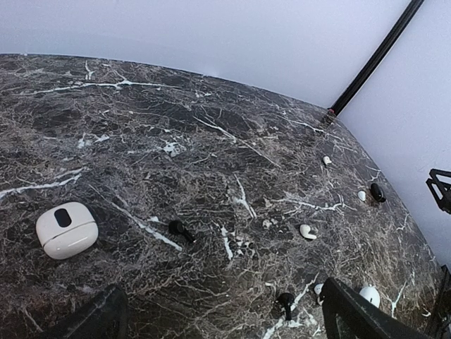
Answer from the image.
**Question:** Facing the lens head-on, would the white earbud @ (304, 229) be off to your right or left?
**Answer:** left

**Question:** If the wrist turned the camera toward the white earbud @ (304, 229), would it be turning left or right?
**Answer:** right

